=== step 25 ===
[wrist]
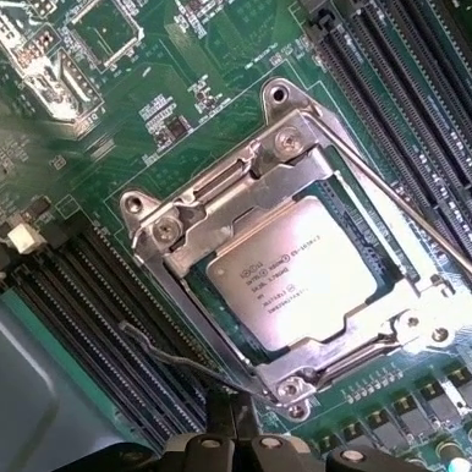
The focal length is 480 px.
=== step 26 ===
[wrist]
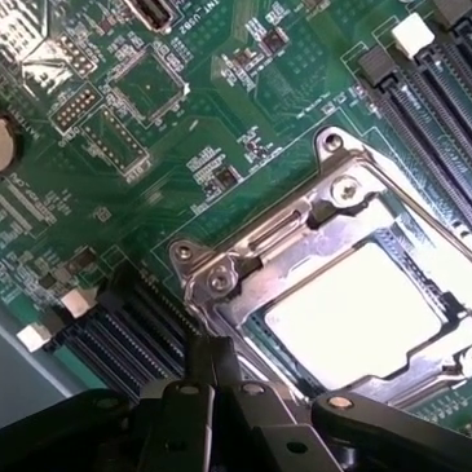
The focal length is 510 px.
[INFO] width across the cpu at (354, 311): 4.2 centimetres.
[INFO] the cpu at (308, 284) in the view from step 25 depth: 15.2 centimetres.
